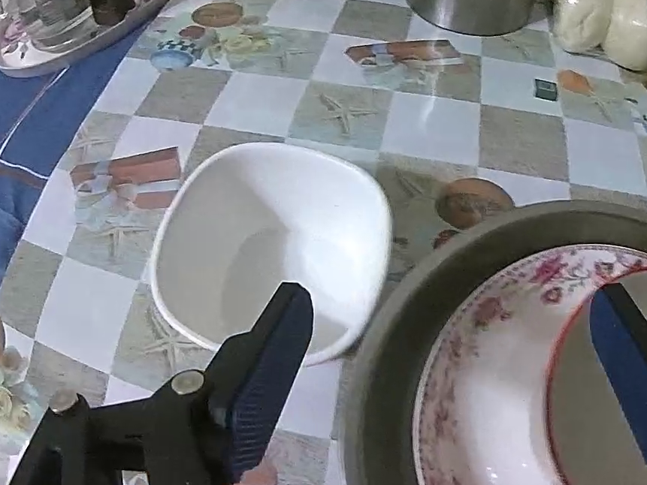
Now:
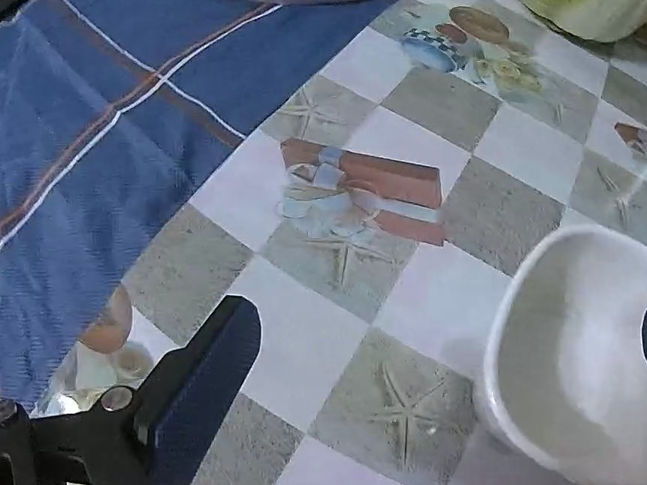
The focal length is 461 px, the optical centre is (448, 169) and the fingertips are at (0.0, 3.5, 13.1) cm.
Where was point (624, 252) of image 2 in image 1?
[287, 159]
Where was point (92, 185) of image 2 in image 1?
out of view
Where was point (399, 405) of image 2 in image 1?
[165, 336]
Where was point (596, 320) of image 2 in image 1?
[312, 226]
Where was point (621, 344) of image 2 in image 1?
[344, 238]
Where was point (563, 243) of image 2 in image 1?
[220, 169]
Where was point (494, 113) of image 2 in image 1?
[224, 84]
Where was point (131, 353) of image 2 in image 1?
[8, 356]
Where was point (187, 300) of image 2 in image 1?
[29, 305]
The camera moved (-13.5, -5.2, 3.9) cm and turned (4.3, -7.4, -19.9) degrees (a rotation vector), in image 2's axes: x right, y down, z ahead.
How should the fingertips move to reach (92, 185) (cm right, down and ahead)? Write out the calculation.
Match in image 1: out of view, so can't triangulate
Depth by eye ≈ 20.1 cm
Right of the camera ≈ -19.9 cm
Down from the camera ≈ 0.9 cm
From the fingertips = (right, down, depth) - fingertips = (-19.9, 0.9, 20.1) - (0.0, 3.5, 13.1) = (-19.9, -2.6, 7.0) cm
Is that point where the fingertips would close? no
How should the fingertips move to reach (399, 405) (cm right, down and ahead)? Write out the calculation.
Match in image 1: (165, 336)
Lens distortion: too large to triangulate
Depth by eye ≈ 18.8 cm
Right of the camera ≈ -2.2 cm
Down from the camera ≈ 10.6 cm
From the fingertips = (right, down, depth) - fingertips = (-2.2, 10.6, 18.8) - (0.0, 3.5, 13.1) = (-2.2, 7.1, 5.7) cm
Is that point where the fingertips would close? no
